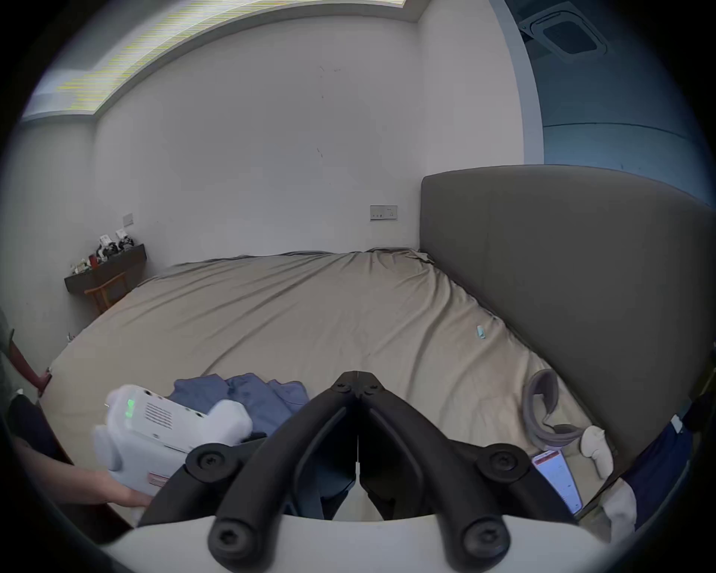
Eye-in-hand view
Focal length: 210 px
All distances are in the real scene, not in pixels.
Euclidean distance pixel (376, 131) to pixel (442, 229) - 74.6 centimetres.
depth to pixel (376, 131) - 108.8 centimetres.
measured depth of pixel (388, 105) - 101.0 centimetres.
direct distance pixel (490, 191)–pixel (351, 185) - 86.5 centimetres.
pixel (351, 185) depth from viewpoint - 122.7 centimetres.
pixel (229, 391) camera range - 38.0 centimetres.
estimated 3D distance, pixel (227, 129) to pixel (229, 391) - 150.9 centimetres.
